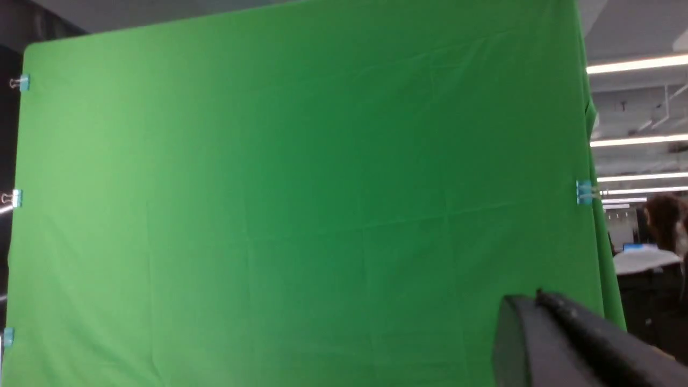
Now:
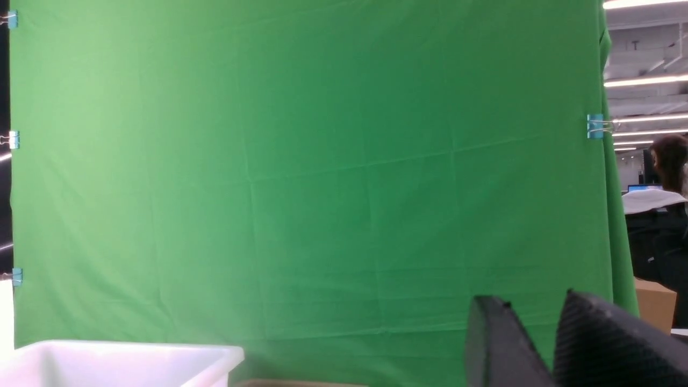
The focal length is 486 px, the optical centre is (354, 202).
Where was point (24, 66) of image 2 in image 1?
[31, 128]
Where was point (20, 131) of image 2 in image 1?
[23, 191]
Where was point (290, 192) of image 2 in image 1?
[287, 253]
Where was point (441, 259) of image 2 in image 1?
[437, 323]
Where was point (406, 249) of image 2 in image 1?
[402, 312]
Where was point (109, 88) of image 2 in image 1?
[113, 150]
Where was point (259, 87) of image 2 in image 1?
[260, 151]
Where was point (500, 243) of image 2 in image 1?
[496, 307]
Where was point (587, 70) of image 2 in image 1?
[574, 139]
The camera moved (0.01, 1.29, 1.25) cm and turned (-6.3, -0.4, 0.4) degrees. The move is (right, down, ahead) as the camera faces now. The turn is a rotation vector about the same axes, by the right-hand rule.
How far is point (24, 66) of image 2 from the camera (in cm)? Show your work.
Match in image 1: (31, 128)
Lens distortion: small
Corrected for the turn = (31, 128) rotated by (6.3, 0.4, -0.4) degrees = (28, 75)
Shift in y = 75 - 66 = 9 px, too small to triangulate
Depth by eye ≈ 88.1 cm
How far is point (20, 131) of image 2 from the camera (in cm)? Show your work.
Match in image 1: (23, 191)
Lens distortion: small
Corrected for the turn = (23, 191) rotated by (6.3, 0.4, -0.4) degrees = (25, 140)
Shift in y = 140 - 131 = 9 px, too small to triangulate
Depth by eye ≈ 88.3 cm
